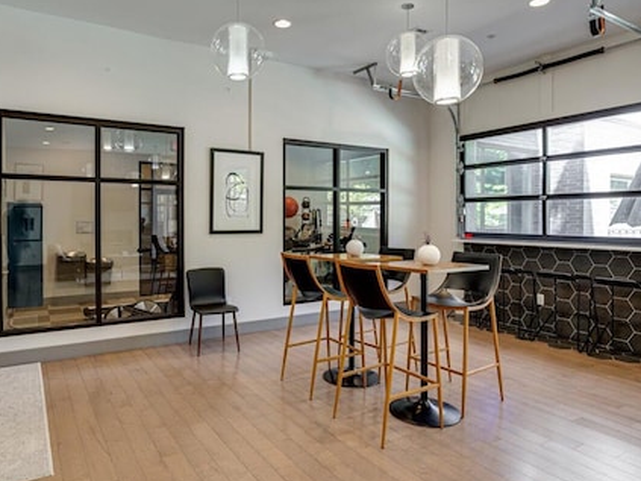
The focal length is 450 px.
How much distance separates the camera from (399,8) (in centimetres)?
438

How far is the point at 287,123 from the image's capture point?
19.3ft

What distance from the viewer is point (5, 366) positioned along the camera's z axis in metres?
4.13

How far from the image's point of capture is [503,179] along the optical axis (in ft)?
21.2

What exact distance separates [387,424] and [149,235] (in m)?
3.25

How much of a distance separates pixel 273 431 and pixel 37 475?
1.42m

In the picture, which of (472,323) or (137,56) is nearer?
(137,56)

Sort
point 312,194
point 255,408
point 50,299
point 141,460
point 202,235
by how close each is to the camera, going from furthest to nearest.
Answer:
point 312,194 → point 202,235 → point 50,299 → point 255,408 → point 141,460

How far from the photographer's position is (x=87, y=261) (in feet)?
15.2

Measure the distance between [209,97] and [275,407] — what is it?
11.7 feet

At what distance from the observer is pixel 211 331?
5385 millimetres

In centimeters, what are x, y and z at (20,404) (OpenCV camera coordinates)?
(-230, 125, 336)

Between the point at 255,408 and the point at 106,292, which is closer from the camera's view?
the point at 255,408

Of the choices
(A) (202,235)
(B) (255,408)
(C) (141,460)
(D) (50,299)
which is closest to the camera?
(C) (141,460)

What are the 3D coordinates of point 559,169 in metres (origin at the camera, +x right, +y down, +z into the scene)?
(2.90, -0.89, 5.81)

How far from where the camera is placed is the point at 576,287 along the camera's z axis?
5.59 meters

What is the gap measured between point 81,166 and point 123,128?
0.60 metres

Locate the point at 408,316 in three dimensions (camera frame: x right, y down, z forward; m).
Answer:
(0.57, 0.50, 3.12)

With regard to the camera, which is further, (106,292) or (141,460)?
(106,292)

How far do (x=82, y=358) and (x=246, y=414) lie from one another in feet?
7.14

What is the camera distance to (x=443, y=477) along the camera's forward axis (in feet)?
8.78

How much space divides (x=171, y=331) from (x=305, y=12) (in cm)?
369

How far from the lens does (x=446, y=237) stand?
23.6 ft
